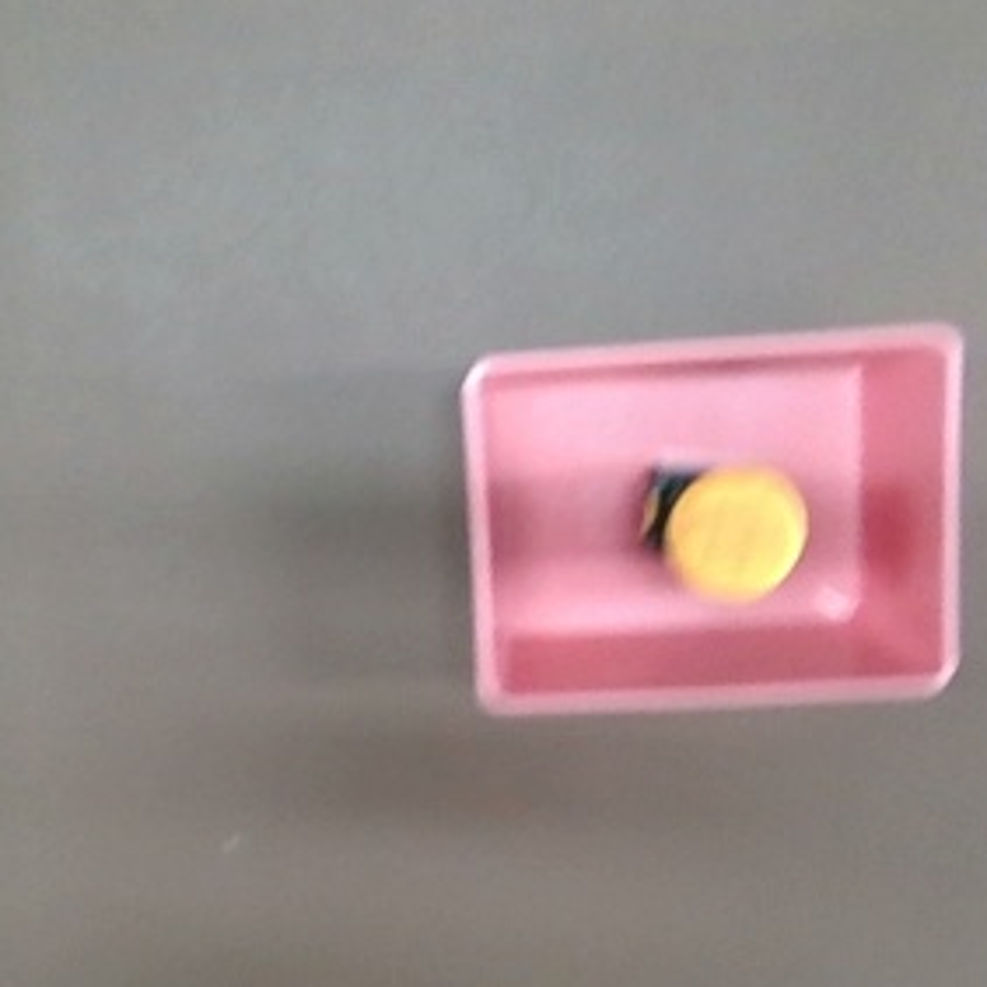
width of the yellow button ... 1.6 inches
farther from viewpoint the pink box vs the yellow button ... the pink box
